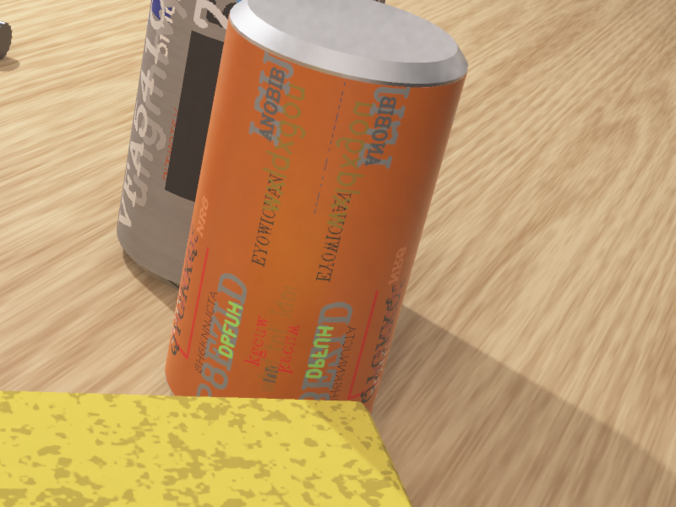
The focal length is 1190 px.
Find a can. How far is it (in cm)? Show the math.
Pixel: (311, 198)
Endpoints: (199, 184), (423, 225)
Size in the image = √((423 - 199)² + (225 - 184)²) = 228 px
Physical size ≈ 6.3 cm
Depth = focal length × physical size / size in the image = 1190 × 6.3 / 228 = 32.9 cm
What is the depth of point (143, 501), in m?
0.26
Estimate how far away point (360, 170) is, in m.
0.31
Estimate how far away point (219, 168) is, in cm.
32.1
